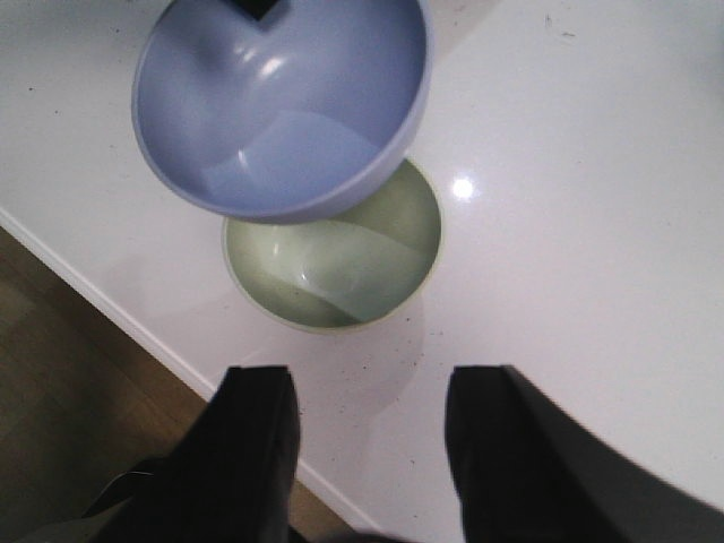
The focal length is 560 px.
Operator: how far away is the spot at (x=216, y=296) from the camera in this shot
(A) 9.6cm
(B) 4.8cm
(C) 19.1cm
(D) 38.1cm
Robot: (D)
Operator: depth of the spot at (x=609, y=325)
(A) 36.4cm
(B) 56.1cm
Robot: (A)
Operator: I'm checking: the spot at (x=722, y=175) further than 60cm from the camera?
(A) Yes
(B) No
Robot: (B)
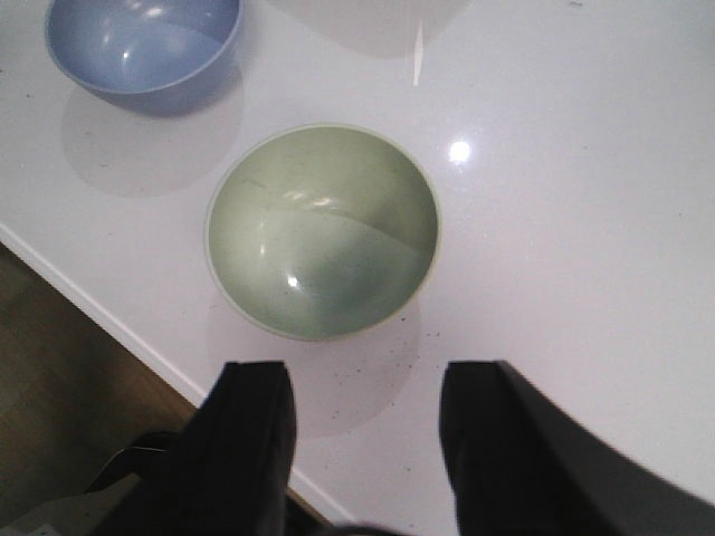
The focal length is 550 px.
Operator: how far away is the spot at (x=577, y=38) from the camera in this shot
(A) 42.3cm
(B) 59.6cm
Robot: (A)
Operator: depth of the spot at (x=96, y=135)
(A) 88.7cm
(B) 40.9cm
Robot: (B)
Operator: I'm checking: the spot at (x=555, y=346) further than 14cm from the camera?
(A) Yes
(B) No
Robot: (A)
